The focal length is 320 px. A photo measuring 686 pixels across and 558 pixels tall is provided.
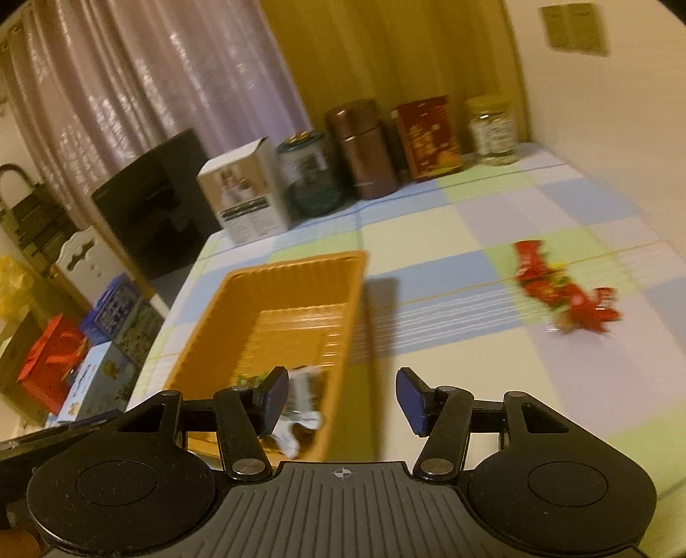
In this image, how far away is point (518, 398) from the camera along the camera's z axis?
8.1 cm

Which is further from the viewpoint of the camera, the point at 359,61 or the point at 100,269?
the point at 100,269

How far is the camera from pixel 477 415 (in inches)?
3.28

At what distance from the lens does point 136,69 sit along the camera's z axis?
3.457 ft

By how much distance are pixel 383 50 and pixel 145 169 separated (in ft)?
2.205

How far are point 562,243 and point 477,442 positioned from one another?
0.989ft

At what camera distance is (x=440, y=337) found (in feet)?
1.082

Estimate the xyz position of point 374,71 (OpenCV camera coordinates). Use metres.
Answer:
(0.071, -0.465, 0.538)

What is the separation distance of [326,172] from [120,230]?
2.352 feet

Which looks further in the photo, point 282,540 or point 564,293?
point 564,293

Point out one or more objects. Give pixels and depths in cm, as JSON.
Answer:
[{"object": "orange plastic tray", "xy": [299, 279], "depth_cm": 42.5}]

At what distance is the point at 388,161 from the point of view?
0.593 meters

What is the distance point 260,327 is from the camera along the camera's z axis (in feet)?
1.461

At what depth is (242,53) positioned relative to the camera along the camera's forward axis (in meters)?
1.091

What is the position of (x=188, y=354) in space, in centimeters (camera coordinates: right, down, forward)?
(-18.2, 6.8, 34.9)

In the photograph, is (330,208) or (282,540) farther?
(330,208)

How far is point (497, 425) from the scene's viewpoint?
8.1cm

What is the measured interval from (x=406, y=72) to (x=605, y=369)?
2.078 feet
